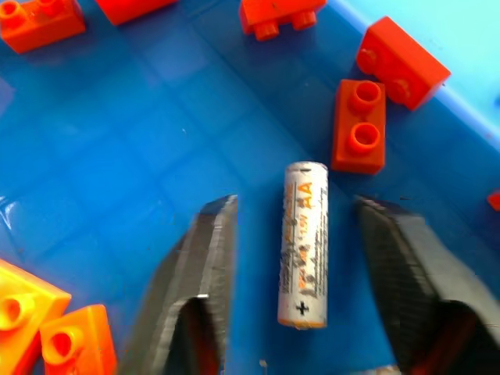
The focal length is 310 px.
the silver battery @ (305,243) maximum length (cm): 5
